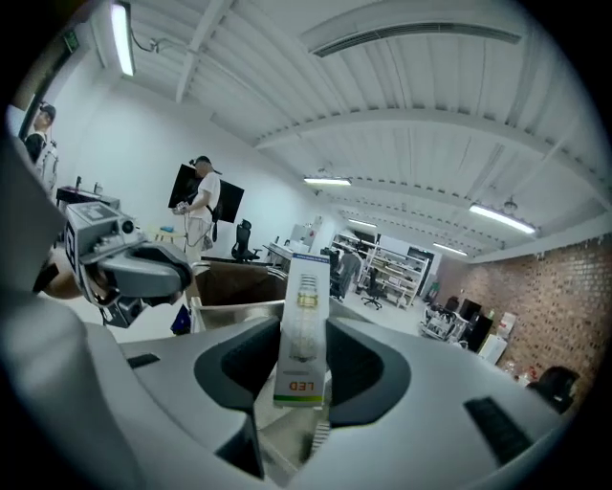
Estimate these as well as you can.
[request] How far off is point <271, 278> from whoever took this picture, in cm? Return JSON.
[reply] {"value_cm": 66.8}
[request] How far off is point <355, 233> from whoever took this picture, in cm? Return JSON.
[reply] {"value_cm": 473.4}
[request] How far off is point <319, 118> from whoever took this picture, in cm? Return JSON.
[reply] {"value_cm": 159.8}
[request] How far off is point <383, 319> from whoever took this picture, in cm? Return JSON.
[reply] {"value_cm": 290.3}
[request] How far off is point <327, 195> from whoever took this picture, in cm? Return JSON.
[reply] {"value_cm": 456.1}
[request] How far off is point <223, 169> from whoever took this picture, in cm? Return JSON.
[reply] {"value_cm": 240.4}
